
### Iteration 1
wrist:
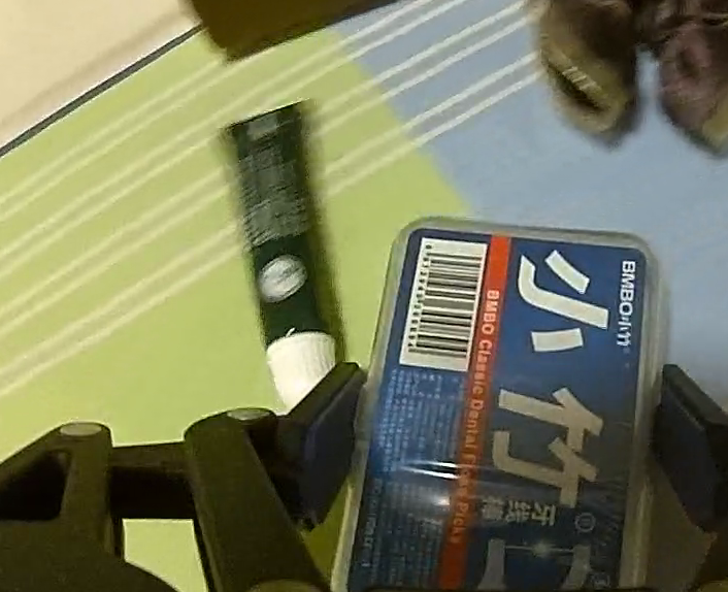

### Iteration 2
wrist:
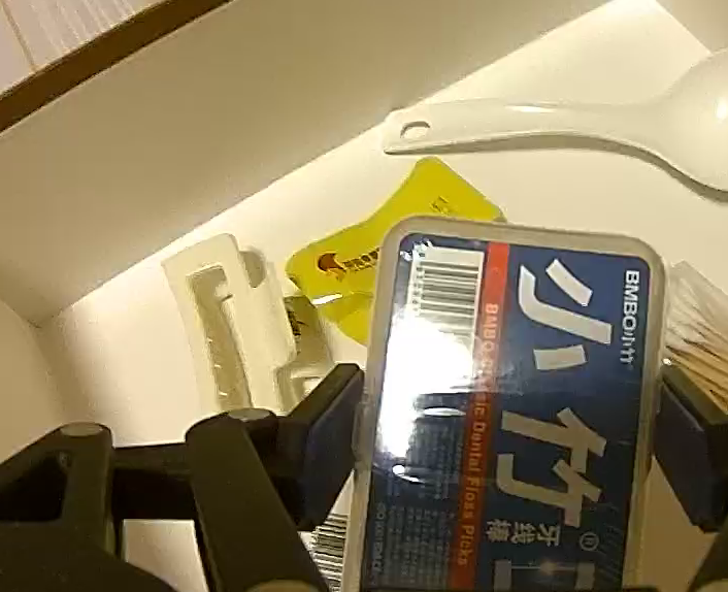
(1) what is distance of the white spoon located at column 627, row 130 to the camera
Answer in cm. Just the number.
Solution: 29.9
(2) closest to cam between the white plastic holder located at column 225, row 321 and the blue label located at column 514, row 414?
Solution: blue label
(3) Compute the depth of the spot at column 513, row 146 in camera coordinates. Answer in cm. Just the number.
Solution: 32.1
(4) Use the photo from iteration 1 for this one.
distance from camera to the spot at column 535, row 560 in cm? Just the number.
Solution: 12.5
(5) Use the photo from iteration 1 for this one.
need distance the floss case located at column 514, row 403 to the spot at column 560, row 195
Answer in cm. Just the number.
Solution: 7.2
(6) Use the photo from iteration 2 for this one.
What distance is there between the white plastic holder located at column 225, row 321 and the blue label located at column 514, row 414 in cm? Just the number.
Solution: 16.9
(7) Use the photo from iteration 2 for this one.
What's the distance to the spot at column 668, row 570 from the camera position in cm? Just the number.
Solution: 23.2
